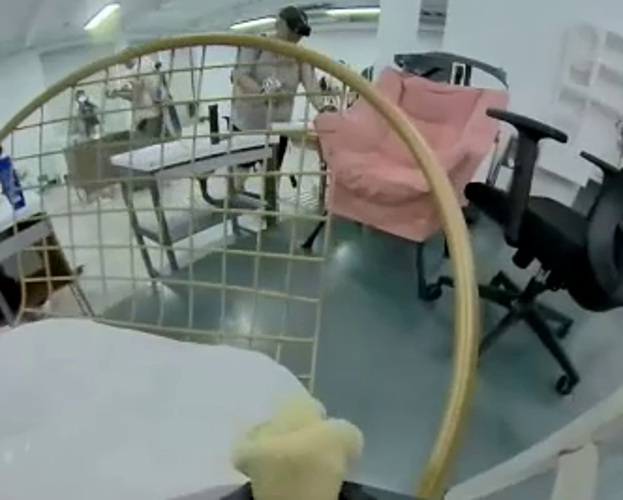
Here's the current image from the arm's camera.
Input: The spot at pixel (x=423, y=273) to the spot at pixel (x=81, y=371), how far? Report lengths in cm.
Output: approx 112.2 cm
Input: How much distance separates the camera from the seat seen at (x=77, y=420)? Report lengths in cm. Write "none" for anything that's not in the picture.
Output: 17.9 cm from the camera.
